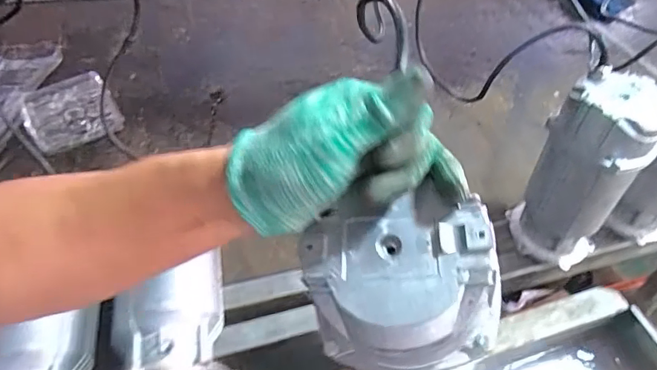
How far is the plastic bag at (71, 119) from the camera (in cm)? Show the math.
Endpoints: (24, 130), (112, 97)
Actual size ≈ 18.0 cm
Apparent size = √((112 - 24)² + (130 - 97)²) = 94 px
Focal length ≈ 470 px
Distance = focal length × actual size / apparent size = 470 × 18.0 / 94 = 90.0 cm
